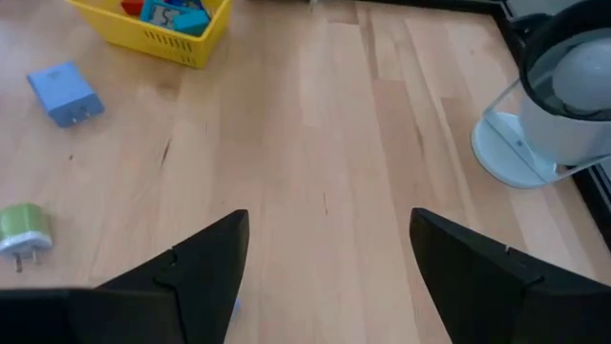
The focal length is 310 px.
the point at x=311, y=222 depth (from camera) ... 30.5 centimeters
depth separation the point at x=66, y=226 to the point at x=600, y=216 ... 7.7 centimeters
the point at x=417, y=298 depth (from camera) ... 28.5 centimeters
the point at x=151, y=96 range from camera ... 34.8 centimeters
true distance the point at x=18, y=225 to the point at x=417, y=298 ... 34.1 centimeters
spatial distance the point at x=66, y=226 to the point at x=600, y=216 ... 55.2 centimeters
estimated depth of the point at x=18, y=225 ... 24.0 centimeters
